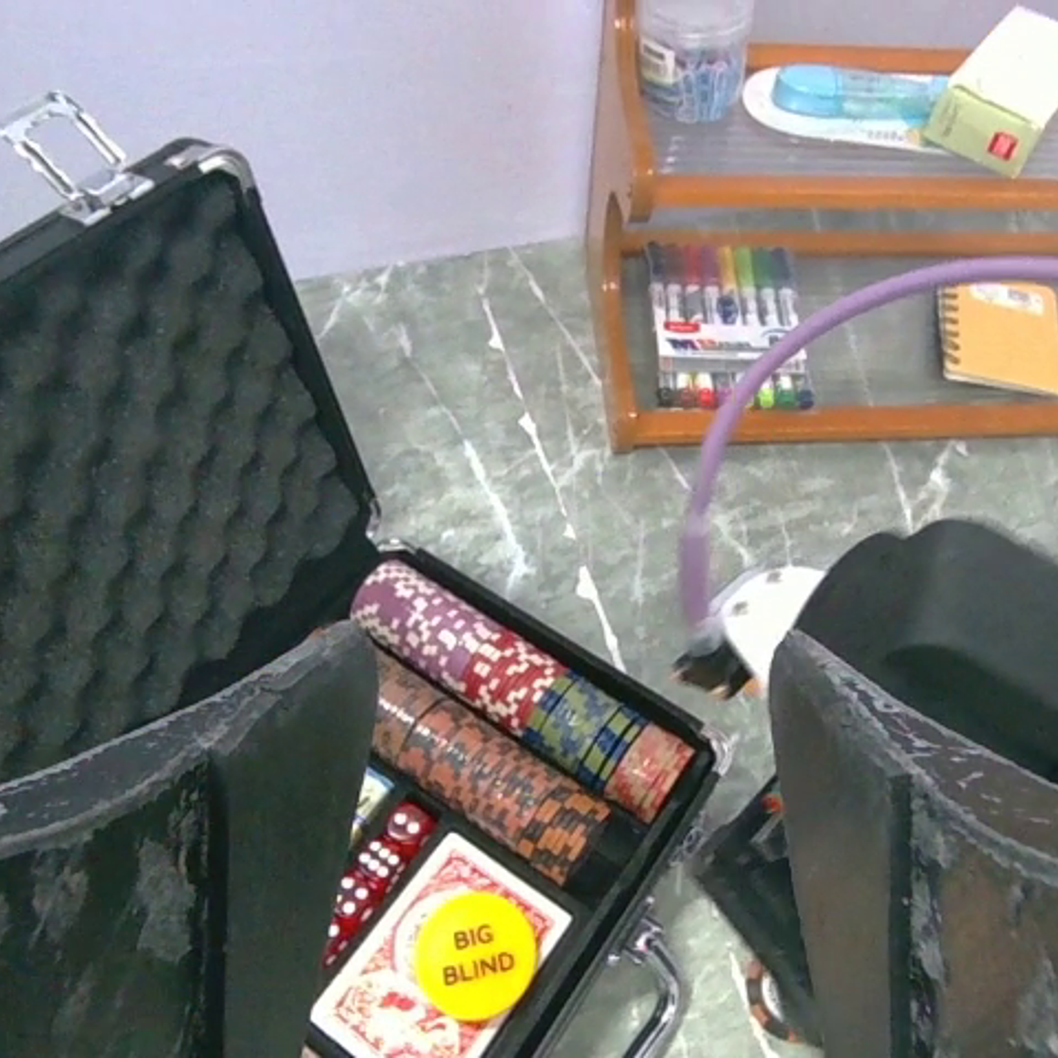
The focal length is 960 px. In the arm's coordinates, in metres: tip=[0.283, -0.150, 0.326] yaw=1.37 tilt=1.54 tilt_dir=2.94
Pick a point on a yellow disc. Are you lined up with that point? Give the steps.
Yellow disc: pixel (472, 957)
Spot straight below the gripper: (524, 1013)
Offset right in the picture ≈ -0.022 m
Offset up in the picture ≈ 0.018 m
Picture right, in the arm's axes = (cos(yaw), sin(yaw)) = (cos(1.37), sin(1.37)) = (0.199, 0.980)
Picture up, in the arm's axes = (-sin(yaw), cos(yaw)) = (-0.980, 0.199)
Move = offset right × picture right + offset up × picture up = -0.022 × (0.199, 0.980) + 0.018 × (-0.980, 0.199) = (-0.022, -0.018) m
Target = tip + move = (0.283, -0.150) + (-0.022, -0.018) = (0.261, -0.168) m
Length of the move = √((-0.022)² + (-0.018)²) = 0.028 m
Lined up (within 0.02 m)? 0.028 ≥ 0.02, so no
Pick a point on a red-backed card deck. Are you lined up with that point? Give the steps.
Red-backed card deck: pixel (375, 1015)
Spot straight below the gripper: (524, 1013)
Offset right in the picture ≈ -0.059 m
Offset up in the picture ≈ -0.002 m
Picture right, in the arm's axes = (cos(yaw), sin(yaw)) = (cos(1.37), sin(1.37)) = (0.199, 0.980)
Picture up, in the arm's axes = (-sin(yaw), cos(yaw)) = (-0.980, 0.199)
Move = offset right × picture right + offset up × picture up = -0.059 × (0.199, 0.980) + (-0.002) × (-0.980, 0.199) = (-0.010, -0.058) m
Target = tip + move = (0.283, -0.150) + (-0.010, -0.058) = (0.273, -0.208) m
Length of the move = √((-0.010)² + (-0.058)²) = 0.059 m
Lined up (within 0.02 m)? 0.059 ≥ 0.02, so no
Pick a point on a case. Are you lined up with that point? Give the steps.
Case: pixel (31, 505)
Spot straight below the gripper: (524, 1013)
Offset right in the picture ≈ -0.186 m
Offset up in the picture ≈ 0.134 m
Picture right, in the arm's axes = (cos(yaw), sin(yaw)) = (cos(1.37), sin(1.37)) = (0.199, 0.980)
Picture up, in the arm's axes = (-sin(yaw), cos(yaw)) = (-0.980, 0.199)
Move = offset right × picture right + offset up × picture up = -0.186 × (0.199, 0.980) + 0.134 × (-0.980, 0.199) = (-0.168, -0.156) m
Target = tip + move = (0.283, -0.150) + (-0.168, -0.156) = (0.115, -0.306) m
Length of the move = √((-0.168)² + (-0.156)²) = 0.229 m
Lined up (within 0.02 m)? 0.229 ≥ 0.02, so no
